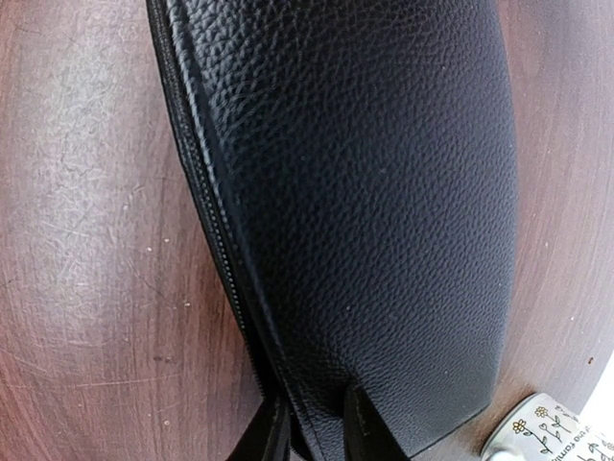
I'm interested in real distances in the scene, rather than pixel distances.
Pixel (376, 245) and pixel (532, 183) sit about 120 mm from each other.
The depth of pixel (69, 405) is 88 mm.
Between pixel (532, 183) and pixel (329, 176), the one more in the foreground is pixel (329, 176).
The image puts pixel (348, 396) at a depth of 85 mm.
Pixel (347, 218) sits 73 mm from the camera.
